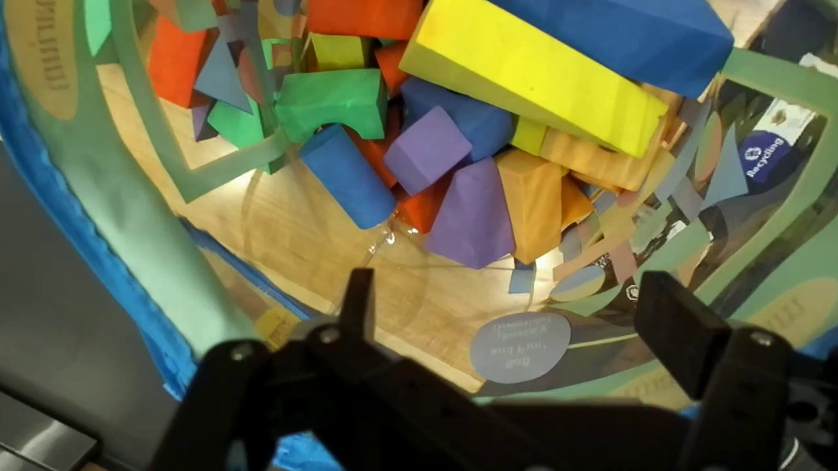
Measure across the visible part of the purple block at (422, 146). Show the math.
True span ≈ 3.7 cm
Opposite edges: (407, 129), (444, 173)
Span in pixels = sqrt((444 - 407)^2 + (173 - 129)^2) = 57 px
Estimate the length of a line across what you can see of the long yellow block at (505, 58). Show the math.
True span ≈ 15.0 cm
Opposite edges: (417, 25), (659, 117)
Span in pixels = sqrt((659 - 417)^2 + (117 - 25)^2) = 259 px
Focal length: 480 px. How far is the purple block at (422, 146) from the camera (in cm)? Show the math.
Depth = focal length * true span / span in pixels = 480 * 3.7 / 57 = 31.2 cm
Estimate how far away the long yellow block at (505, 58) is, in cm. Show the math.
Depth = focal length * true span / span in pixels = 480 * 15.0 / 259 = 27.8 cm
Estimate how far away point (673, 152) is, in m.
0.306
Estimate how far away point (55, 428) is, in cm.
217.2
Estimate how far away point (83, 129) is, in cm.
21.7
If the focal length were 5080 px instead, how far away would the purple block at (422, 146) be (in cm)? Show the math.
Depth = focal length * true span / span in pixels = 5080 * 3.7 / 57 = 329.8 cm
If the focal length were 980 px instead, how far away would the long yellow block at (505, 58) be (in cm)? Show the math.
Depth = focal length * true span / span in pixels = 980 * 15.0 / 259 = 56.8 cm
